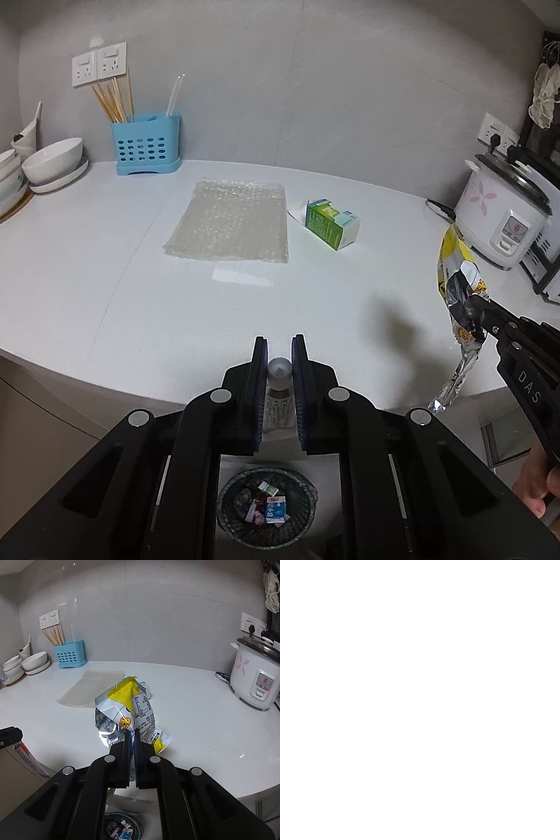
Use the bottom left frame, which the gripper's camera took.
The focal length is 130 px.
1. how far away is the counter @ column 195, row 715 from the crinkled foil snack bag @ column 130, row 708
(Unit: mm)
272mm
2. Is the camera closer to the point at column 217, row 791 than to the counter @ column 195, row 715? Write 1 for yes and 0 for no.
1
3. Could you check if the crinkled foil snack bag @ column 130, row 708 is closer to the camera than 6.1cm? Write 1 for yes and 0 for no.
0
